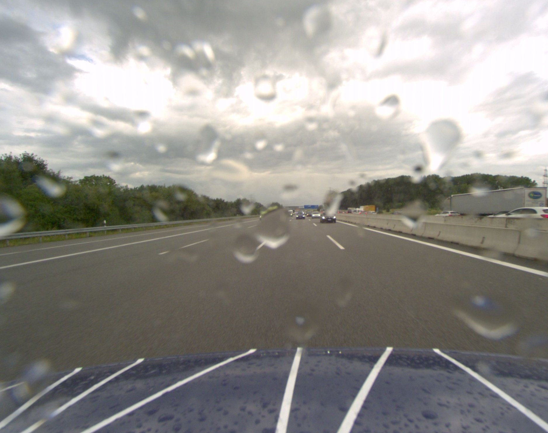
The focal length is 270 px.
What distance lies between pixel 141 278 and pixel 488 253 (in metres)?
10.8

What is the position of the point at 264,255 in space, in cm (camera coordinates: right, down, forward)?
(-28, 150, 1038)

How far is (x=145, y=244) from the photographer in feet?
54.0

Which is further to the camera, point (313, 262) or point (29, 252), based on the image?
point (29, 252)

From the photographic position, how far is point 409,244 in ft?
37.3

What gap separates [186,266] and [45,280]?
3542 millimetres

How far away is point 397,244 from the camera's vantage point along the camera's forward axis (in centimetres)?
1180

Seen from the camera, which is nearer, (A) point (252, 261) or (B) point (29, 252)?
(A) point (252, 261)

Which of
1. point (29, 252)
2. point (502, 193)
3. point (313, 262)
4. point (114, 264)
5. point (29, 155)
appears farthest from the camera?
point (29, 155)

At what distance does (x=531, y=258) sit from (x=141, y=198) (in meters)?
58.6

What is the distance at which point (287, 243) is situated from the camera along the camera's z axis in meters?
13.6

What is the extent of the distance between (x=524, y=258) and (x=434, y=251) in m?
2.92

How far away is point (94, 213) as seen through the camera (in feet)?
119

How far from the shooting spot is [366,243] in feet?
40.6

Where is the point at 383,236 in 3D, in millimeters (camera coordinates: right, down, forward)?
(6655, 1190, 15383)

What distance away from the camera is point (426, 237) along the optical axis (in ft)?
41.7

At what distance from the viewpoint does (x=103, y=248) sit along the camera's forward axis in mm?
15228

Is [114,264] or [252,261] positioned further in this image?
[114,264]

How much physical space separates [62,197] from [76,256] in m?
26.3

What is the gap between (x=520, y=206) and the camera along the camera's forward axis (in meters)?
26.8

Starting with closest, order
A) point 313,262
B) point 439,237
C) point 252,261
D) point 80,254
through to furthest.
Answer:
point 313,262, point 252,261, point 439,237, point 80,254

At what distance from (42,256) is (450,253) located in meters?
17.0

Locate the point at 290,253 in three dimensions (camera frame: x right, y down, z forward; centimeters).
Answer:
(71, 146, 1060)
